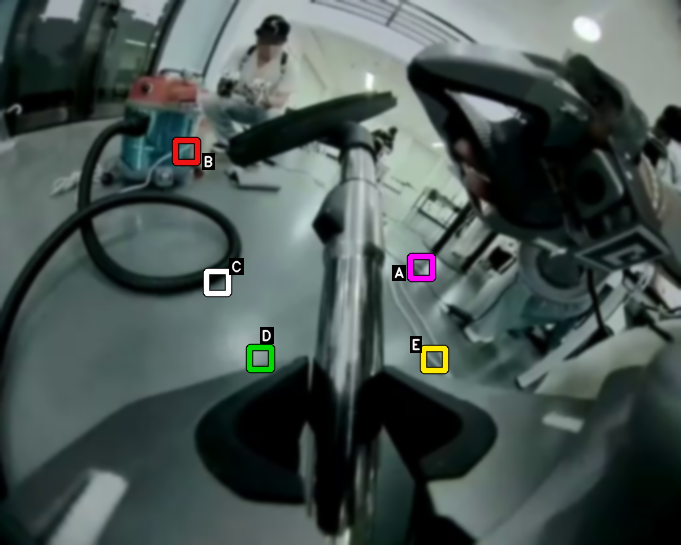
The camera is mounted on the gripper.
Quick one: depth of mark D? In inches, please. approx. 14.7 in
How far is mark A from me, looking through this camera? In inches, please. approx. 47.4 in
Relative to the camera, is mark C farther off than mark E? no
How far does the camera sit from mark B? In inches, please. approx. 23.2 in
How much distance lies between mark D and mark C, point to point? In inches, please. approx. 9.0 in
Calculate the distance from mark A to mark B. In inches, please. approx. 54.3 in
